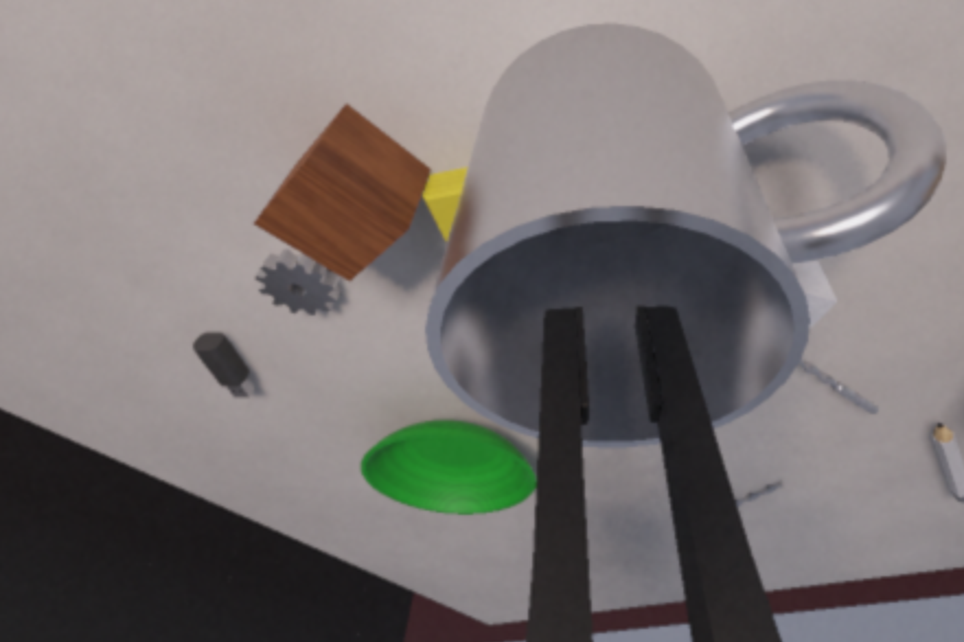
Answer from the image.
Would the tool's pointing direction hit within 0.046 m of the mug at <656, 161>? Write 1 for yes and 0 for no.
1
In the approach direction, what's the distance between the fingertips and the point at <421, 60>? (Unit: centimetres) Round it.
8
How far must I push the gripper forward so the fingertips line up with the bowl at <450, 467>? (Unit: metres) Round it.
0.08
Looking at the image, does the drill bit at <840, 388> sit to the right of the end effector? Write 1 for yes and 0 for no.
1
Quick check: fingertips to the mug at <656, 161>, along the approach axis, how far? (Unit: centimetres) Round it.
1
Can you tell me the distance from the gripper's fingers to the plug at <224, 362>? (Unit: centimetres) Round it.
21
